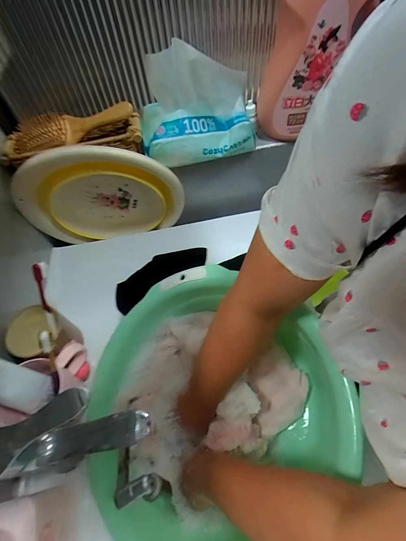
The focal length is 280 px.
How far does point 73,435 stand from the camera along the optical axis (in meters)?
0.31

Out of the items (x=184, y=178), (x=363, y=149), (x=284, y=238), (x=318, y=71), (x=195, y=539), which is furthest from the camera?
(x=184, y=178)

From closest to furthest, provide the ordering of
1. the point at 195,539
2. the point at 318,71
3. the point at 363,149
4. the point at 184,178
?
the point at 363,149 → the point at 195,539 → the point at 318,71 → the point at 184,178

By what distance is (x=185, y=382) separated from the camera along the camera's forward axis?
45.0 cm

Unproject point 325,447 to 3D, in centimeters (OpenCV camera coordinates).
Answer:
(17.2, 25.0, 39.5)

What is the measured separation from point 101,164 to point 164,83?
0.564 feet

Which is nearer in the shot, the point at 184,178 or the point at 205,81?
the point at 205,81

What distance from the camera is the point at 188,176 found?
1.777ft

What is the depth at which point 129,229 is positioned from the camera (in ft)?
2.07

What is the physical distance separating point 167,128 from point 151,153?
50 mm

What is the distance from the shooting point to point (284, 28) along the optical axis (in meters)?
0.42

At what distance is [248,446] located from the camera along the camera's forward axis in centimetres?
37.7

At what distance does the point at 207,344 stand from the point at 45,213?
1.313ft

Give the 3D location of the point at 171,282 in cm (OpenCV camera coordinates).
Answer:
(-5.1, 1.9, 46.0)

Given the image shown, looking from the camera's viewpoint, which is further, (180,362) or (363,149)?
(180,362)

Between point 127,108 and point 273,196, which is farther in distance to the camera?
point 127,108

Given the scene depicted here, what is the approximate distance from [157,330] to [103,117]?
371 mm

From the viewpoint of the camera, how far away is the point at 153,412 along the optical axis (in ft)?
1.44

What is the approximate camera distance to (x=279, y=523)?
21.8cm

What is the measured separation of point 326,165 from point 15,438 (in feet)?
1.19

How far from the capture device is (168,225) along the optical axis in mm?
617

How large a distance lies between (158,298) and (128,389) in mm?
155

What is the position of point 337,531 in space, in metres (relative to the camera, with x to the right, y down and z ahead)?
(0.091, 0.176, 0.189)
